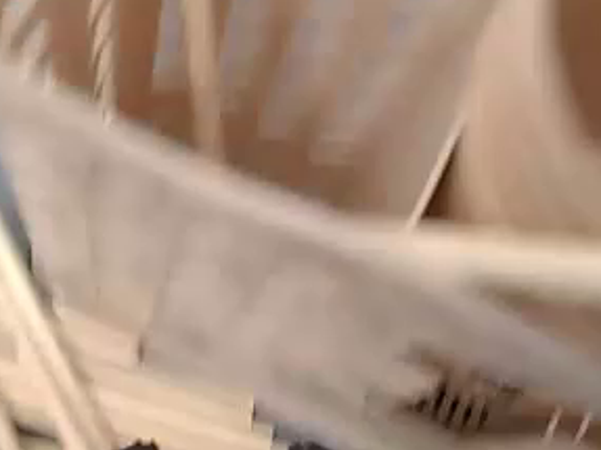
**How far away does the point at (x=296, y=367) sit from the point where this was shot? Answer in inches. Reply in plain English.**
The camera sees the point at (x=296, y=367) at a depth of 8.2 inches.

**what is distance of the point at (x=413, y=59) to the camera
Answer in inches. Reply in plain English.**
In camera coordinates, the point at (x=413, y=59) has a depth of 8.4 inches.

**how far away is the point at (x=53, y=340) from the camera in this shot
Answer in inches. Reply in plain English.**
The point at (x=53, y=340) lies at roughly 10.1 inches from the camera.

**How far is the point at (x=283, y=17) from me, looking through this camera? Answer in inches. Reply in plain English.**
The point at (x=283, y=17) has a depth from the camera of 8.5 inches.

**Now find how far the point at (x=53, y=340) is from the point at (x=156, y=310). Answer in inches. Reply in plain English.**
The vector from the point at (x=156, y=310) to the point at (x=53, y=340) has a length of 2.3 inches.

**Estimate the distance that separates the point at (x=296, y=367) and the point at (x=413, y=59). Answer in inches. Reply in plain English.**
The distance from the point at (x=296, y=367) to the point at (x=413, y=59) is 2.8 inches.

